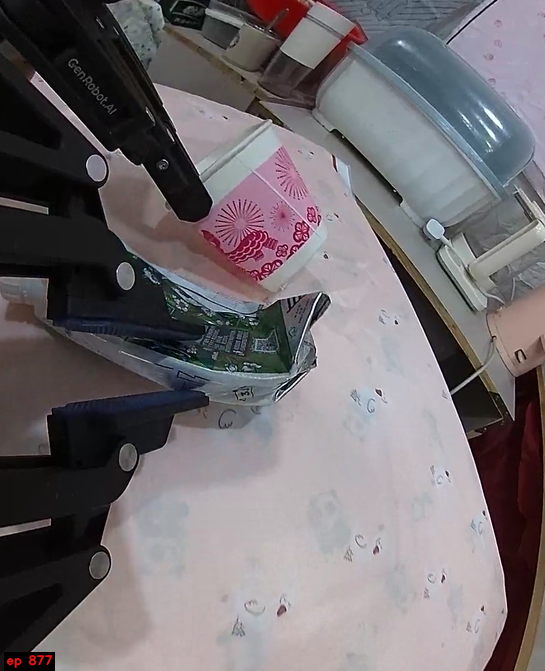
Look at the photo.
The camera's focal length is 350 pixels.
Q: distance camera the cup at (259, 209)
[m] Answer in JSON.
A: {"answer_m": 0.181}
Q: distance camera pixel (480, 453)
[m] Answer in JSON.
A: {"answer_m": 0.617}
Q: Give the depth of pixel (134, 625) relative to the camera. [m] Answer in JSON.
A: {"answer_m": 0.096}
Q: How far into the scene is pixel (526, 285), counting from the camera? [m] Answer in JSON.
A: {"answer_m": 0.707}
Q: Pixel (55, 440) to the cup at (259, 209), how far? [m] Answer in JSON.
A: {"answer_m": 0.151}
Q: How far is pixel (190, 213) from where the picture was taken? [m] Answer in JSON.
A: {"answer_m": 0.165}
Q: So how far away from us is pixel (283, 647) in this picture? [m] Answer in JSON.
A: {"answer_m": 0.119}
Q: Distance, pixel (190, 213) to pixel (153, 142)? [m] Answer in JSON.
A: {"answer_m": 0.050}
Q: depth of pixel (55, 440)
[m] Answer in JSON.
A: {"answer_m": 0.066}
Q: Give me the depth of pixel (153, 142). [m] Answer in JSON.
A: {"answer_m": 0.117}
